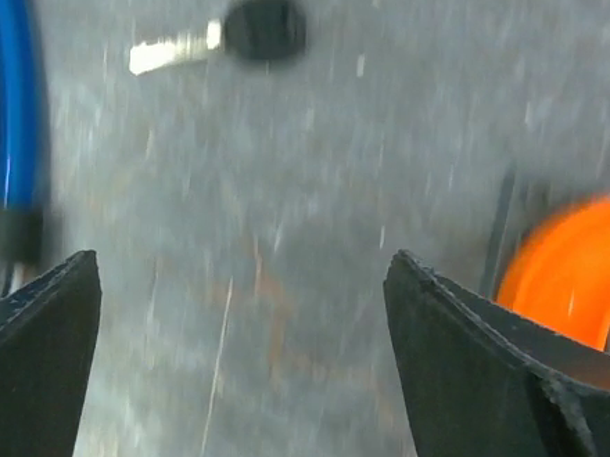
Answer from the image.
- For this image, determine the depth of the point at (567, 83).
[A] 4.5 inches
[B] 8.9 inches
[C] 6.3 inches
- B
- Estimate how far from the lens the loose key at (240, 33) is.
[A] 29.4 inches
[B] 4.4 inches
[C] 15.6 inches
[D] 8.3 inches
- D
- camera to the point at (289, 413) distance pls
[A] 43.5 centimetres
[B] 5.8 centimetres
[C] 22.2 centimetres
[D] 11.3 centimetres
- C
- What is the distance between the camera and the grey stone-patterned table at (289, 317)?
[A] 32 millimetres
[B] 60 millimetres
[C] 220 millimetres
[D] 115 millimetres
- C
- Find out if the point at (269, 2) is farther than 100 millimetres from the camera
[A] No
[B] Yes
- B
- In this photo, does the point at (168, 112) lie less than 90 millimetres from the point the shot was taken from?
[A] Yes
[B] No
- B
